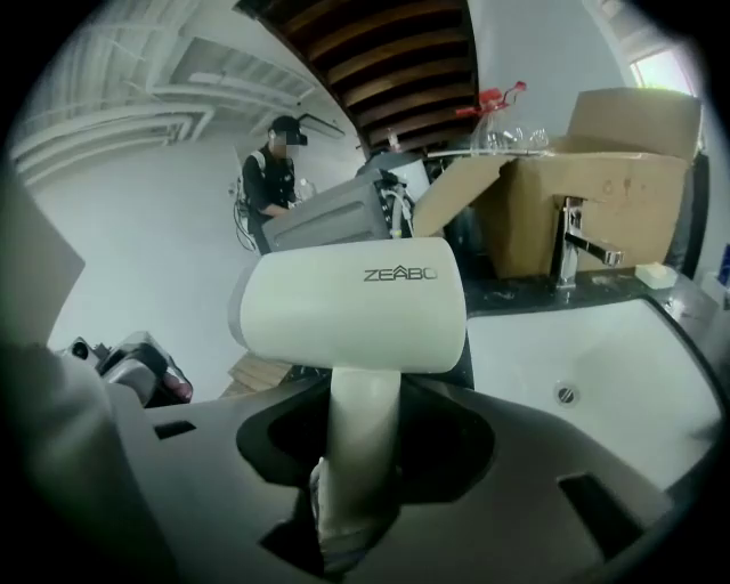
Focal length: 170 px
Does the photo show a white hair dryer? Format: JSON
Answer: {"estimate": true}
